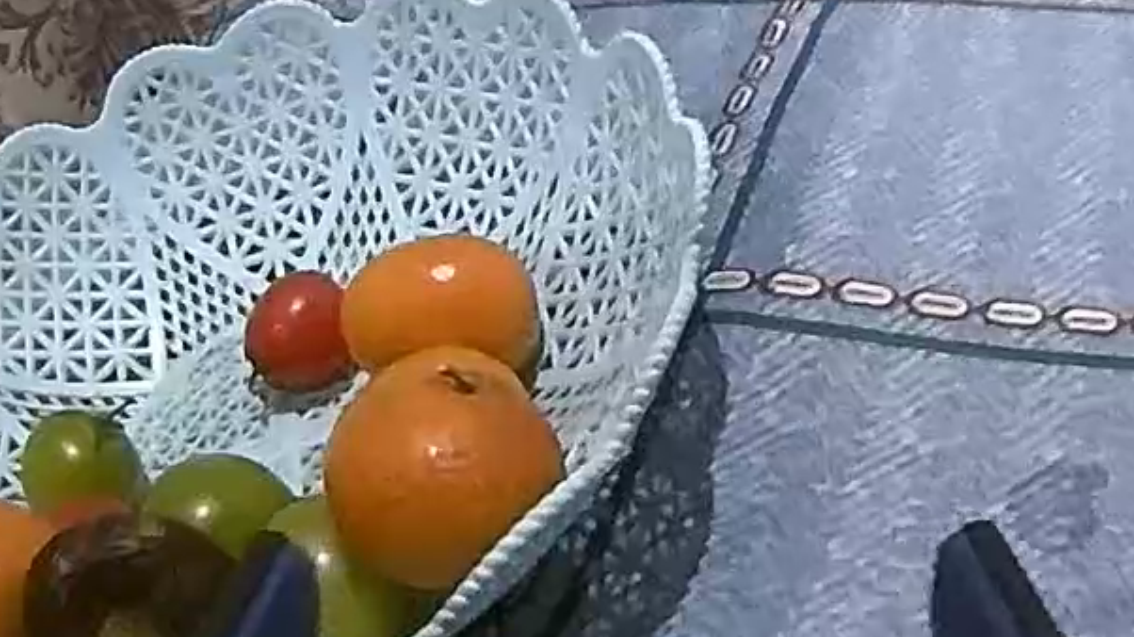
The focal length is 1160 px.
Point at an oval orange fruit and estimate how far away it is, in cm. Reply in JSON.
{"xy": [441, 453], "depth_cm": 17.1}
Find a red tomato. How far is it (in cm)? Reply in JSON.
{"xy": [294, 325], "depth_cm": 25.5}
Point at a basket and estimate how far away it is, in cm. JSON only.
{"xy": [106, 266], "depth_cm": 29.4}
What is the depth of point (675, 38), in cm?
34.2
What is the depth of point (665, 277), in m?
0.211
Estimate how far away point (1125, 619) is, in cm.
17.3
